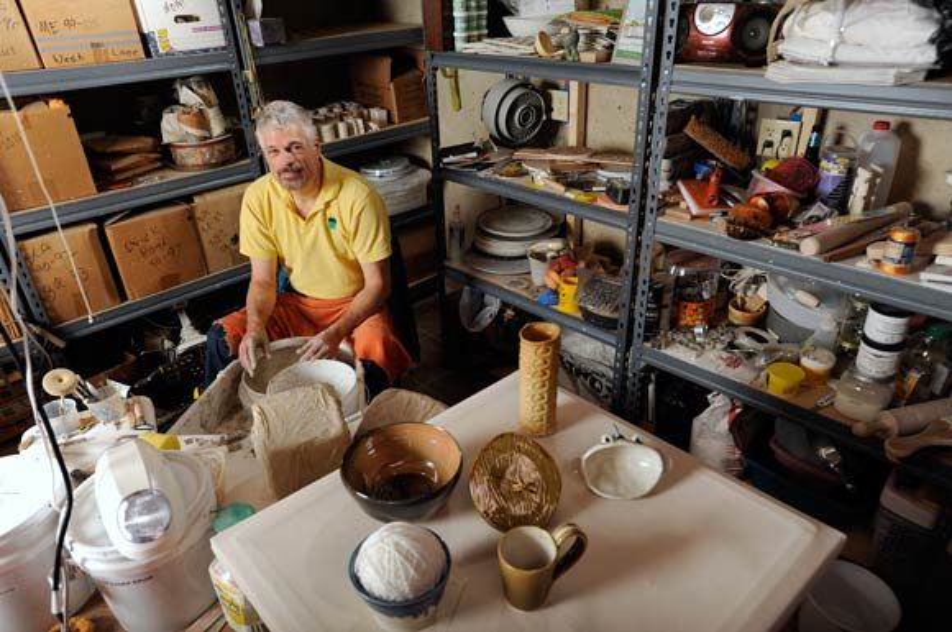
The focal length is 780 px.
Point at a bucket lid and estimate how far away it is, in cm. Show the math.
Position in the image: (91, 519)
Edges: (68, 539), (209, 478)
Apparent size = √((209 - 68)² + (539 - 478)²) = 154 px
True size ≈ 28.2 cm
Depth = focal length · true size / apparent size = 780 · 28.2 / 154 = 142.8 cm
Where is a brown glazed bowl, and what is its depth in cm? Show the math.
Position in the image: (402, 470)
Edges: (343, 481), (462, 460)
Apparent size = √((462 - 343)² + (481 - 460)²) = 121 px
True size ≈ 23.2 cm
Depth = focal length · true size / apparent size = 780 · 23.2 / 121 = 149.6 cm
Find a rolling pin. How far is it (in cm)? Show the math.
Position in the image: (852, 230)
Edges: (800, 250), (911, 207)
Apparent size = √((911 - 800)² + (250 - 207)²) = 119 px
True size ≈ 30.9 cm
Depth = focal length · true size / apparent size = 780 · 30.9 / 119 = 202.5 cm
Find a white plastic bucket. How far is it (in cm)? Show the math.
Position in the image: (158, 575)
Edges: (123, 627), (191, 457)
Apparent size = √((191 - 123)² + (627 - 457)²) = 183 px
True size ≈ 33.6 cm
Depth = focal length · true size / apparent size = 780 · 33.6 / 183 = 143.2 cm
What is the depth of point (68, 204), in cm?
260.6
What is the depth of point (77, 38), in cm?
249.4
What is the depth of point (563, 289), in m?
2.804
